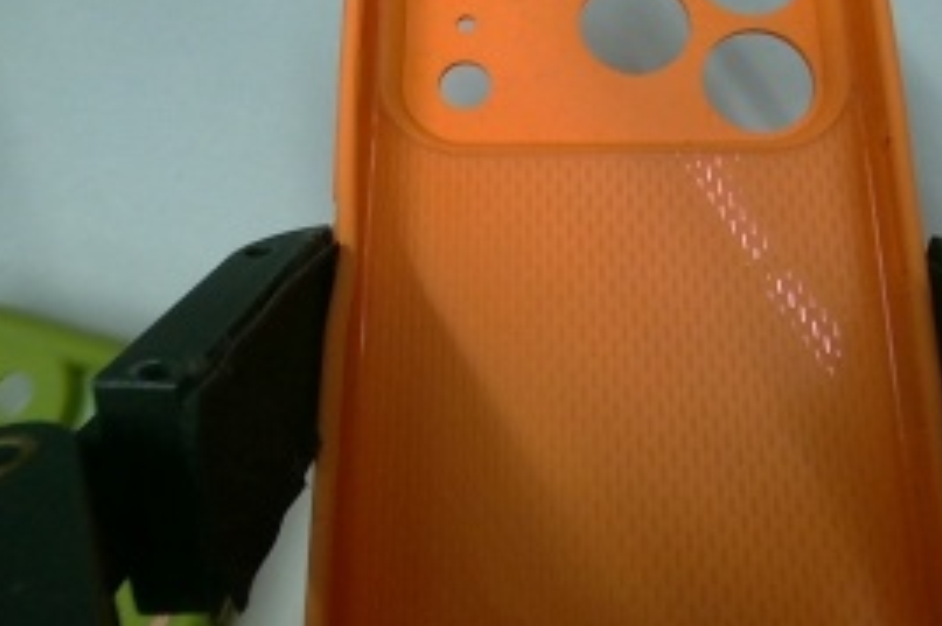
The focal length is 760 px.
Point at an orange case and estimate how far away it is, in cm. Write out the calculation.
Position in the image: (635, 456)
Endpoints: (337, 234), (919, 234)
Span in pixels = 919 - 337 = 582 px
Actual span: about 6.6 cm
Depth = focal length * actual span / span in pixels = 760 * 6.6 / 582 = 8.6 cm
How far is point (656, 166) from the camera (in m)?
0.095
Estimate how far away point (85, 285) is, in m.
0.145
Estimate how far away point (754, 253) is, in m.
0.092
